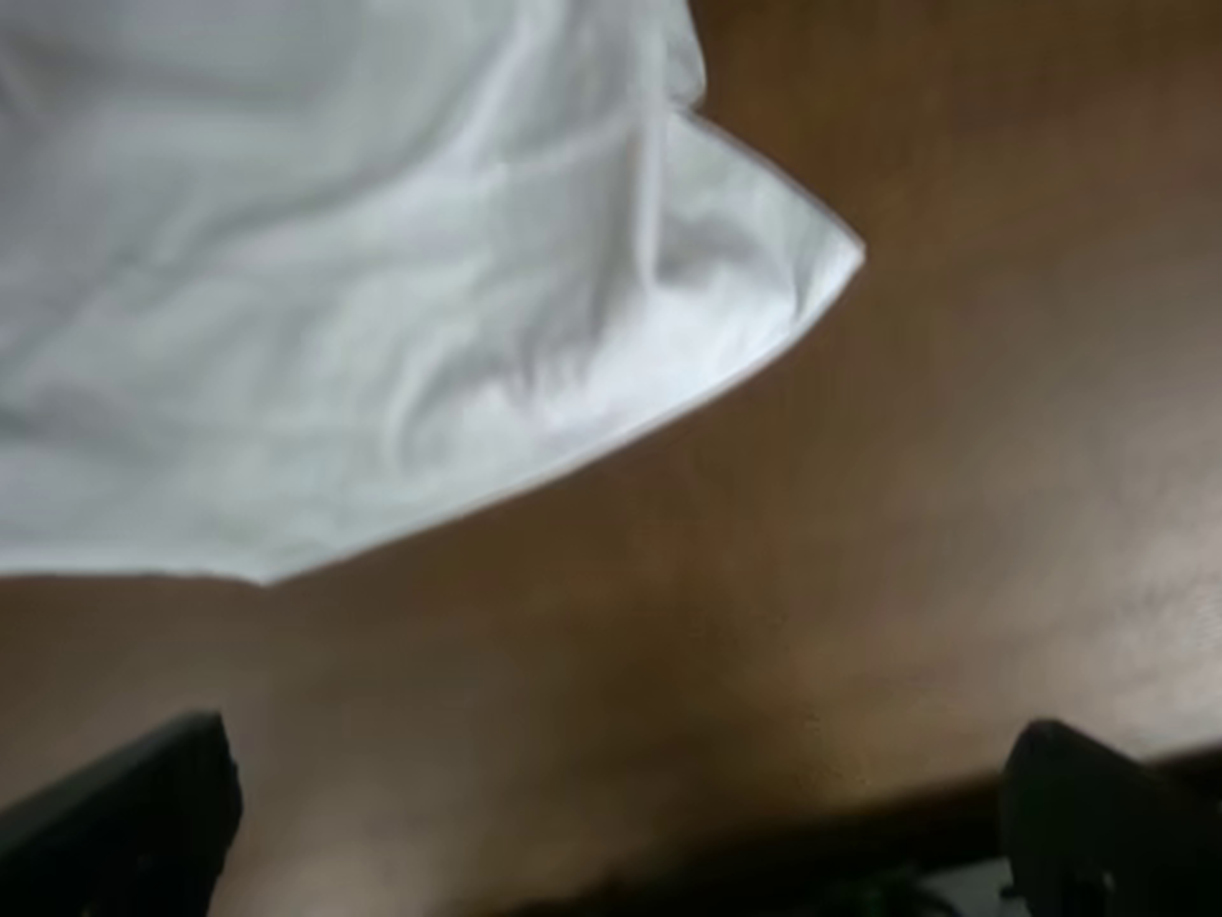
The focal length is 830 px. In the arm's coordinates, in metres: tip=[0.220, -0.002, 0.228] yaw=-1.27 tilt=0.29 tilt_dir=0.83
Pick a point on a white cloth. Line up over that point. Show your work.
White cloth: pixel (283, 266)
Spot straight below the gripper: (712, 438)
Error right in the image ≈ -0.178 m
Error up in the image ≈ 0.068 m
Image right, in the arm's axes = (cos(yaw), sin(yaw)) = (cos(-1.27), sin(-1.27)) = (0.296, -0.955)
Image up, in the arm's axes = (-sin(yaw), cos(yaw)) = (0.955, 0.296)
Move = error right × image right + error up × image up = -0.178 × (0.296, -0.955) + 0.068 × (0.955, 0.296) = (0.012, 0.190) m
Goal = tip + move = (0.220, -0.002) + (0.012, 0.190) = (0.232, 0.188) m
Length of the move = √(0.012² + 0.190²) = 0.190 m
Lined up before the move (within 0.02 m)? 0.190 ≥ 0.02, so no
